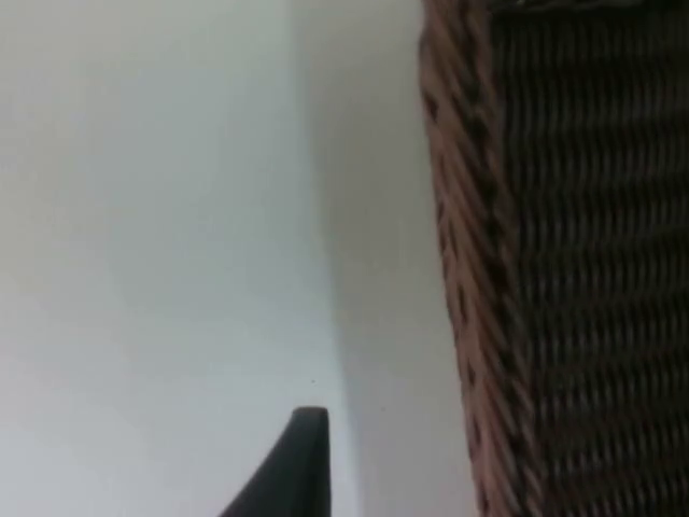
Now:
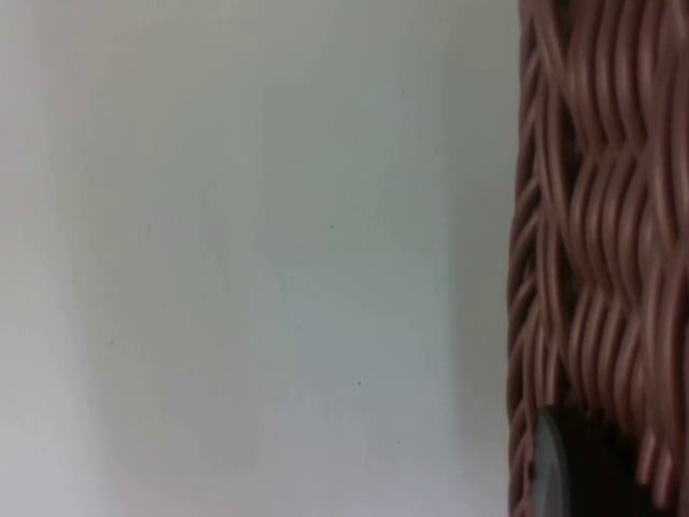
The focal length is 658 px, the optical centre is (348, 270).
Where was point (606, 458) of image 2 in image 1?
on the gripper
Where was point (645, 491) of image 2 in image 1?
on the gripper
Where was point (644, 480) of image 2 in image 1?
on the gripper
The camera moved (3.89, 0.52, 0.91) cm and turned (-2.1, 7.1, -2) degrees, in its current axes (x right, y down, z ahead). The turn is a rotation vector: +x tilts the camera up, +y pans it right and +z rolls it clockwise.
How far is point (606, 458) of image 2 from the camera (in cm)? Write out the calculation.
Same point in image 1: it moves with the camera, so can't triangulate
Estimated depth ≈ 11.9 cm
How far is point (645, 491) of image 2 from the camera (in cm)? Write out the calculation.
Same point in image 1: it moves with the camera, so can't triangulate
Estimated depth ≈ 11.0 cm
